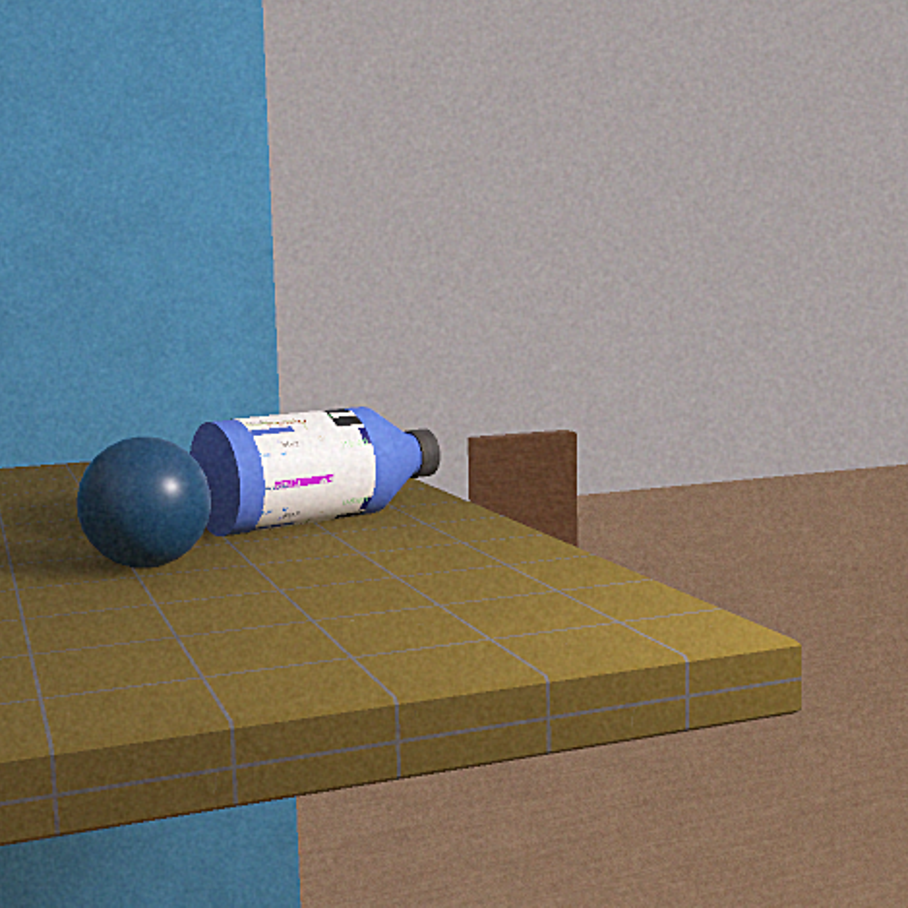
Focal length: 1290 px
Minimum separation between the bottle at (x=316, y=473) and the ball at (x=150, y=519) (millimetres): 29
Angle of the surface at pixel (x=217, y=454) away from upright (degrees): 0
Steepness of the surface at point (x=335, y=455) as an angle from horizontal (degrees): 72
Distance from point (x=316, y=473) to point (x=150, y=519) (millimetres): 127
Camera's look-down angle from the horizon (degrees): 8
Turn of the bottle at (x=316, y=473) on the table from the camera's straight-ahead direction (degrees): 54
